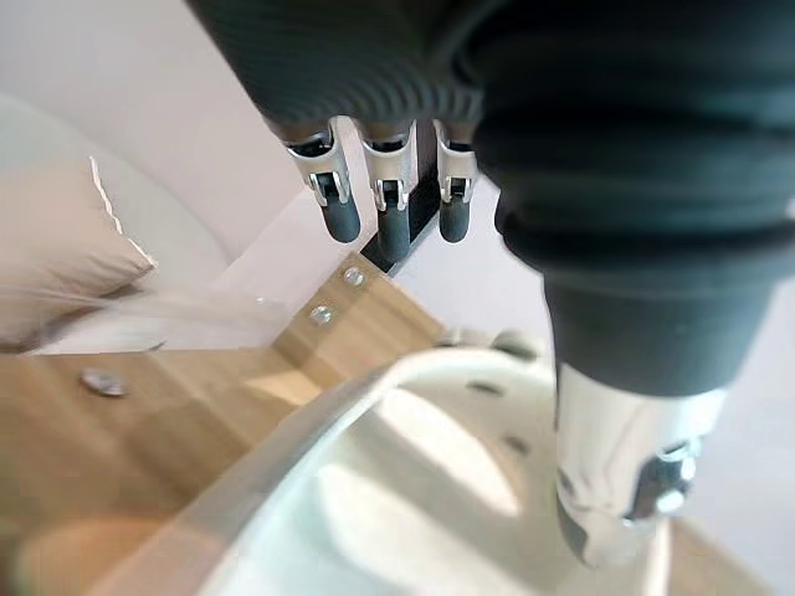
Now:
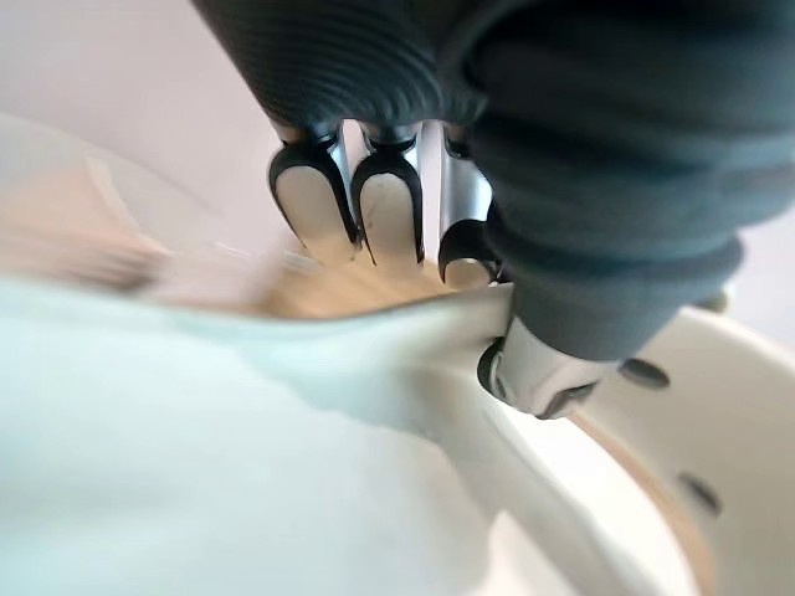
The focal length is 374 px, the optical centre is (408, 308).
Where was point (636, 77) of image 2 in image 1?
on the gripper
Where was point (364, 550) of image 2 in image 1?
out of view
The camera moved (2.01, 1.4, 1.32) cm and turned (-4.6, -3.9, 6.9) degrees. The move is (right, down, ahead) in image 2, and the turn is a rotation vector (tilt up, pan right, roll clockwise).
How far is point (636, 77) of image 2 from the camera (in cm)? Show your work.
In image 1: it moves with the camera, so can't triangulate
Depth by eye ~ 3.4 cm
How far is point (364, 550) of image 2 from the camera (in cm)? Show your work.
In image 1: out of view, so can't triangulate
Depth by eye ~ 10.5 cm
